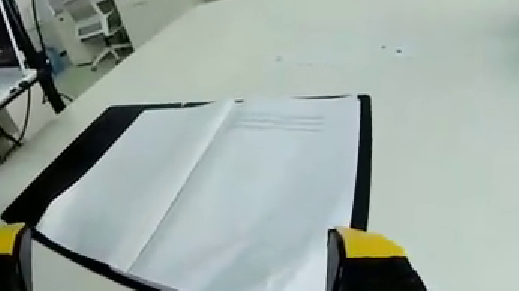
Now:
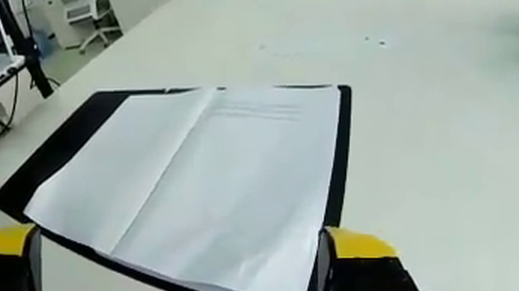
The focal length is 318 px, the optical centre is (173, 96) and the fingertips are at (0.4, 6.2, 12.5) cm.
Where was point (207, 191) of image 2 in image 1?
[229, 205]
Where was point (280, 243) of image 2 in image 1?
[308, 256]
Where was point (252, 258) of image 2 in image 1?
[280, 273]
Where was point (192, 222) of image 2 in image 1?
[214, 238]
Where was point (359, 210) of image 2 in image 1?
[385, 220]
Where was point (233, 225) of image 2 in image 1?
[257, 239]
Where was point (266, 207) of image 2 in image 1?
[291, 220]
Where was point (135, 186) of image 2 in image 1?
[153, 201]
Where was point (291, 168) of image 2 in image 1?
[315, 180]
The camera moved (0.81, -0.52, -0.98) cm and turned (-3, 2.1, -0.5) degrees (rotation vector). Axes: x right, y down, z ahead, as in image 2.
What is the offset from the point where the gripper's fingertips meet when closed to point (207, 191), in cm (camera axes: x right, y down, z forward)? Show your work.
Match in image 1: (229, 205)
Lens distortion: small
Without the rotation = (229, 205) rotated by (3, -2.1, 0.5) degrees = (215, 187)
Disparity in x = 215 − 207 = 8 px, too small to triangulate
Estimated depth ≈ 32.1 cm
Right of the camera ≈ 3.5 cm
Down from the camera ≈ 9.9 cm
Offset = (right, down, depth) − fingertips = (3.5, 9.9, 32.1) − (0.4, 6.2, 12.5) = (3.1, 3.7, 19.6) cm
If I closed now, would that point be between the fingertips? no
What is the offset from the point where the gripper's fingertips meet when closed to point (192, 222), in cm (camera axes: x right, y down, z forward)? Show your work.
Match in image 1: (214, 238)
Lens distortion: too large to triangulate
Estimated depth ≈ 29.1 cm
Right of the camera ≈ 1.8 cm
Down from the camera ≈ 12.2 cm
Offset = (right, down, depth) − fingertips = (1.8, 12.2, 29.1) − (0.4, 6.2, 12.5) = (1.4, 6.0, 16.6) cm
If I closed now, would that point be between the fingertips? no
